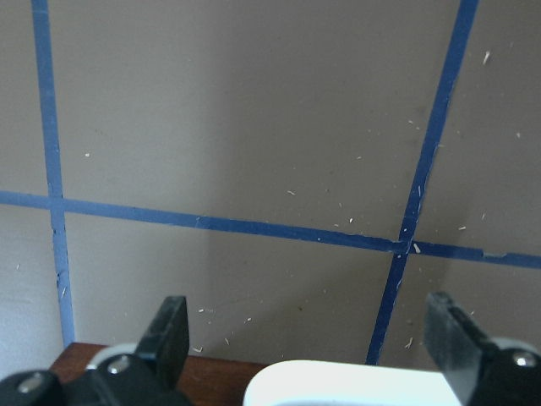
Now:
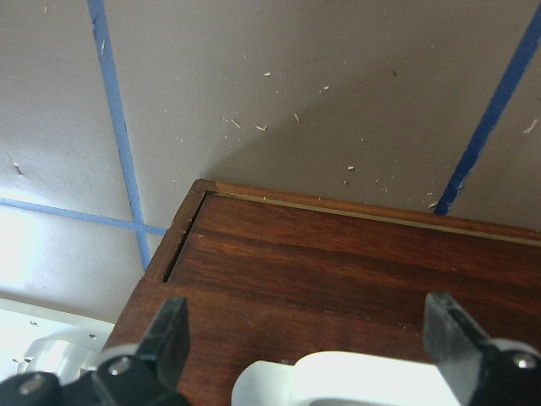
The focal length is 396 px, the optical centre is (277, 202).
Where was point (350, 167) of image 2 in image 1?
hidden
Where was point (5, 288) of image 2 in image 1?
out of view
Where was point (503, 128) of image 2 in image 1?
[389, 346]
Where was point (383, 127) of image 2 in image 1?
[297, 347]
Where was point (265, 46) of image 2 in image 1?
[198, 292]
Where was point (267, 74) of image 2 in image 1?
[200, 311]
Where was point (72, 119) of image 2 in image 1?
[25, 349]
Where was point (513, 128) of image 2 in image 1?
[397, 345]
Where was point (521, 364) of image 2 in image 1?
on the gripper
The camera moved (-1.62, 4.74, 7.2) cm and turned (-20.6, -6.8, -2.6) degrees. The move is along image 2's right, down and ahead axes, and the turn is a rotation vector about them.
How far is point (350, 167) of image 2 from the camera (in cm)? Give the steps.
Same point in image 1: hidden, so can't triangulate
Estimated depth: about 27.5 cm
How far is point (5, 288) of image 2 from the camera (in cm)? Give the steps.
Same point in image 1: out of view, so can't triangulate
Estimated depth: about 47.5 cm
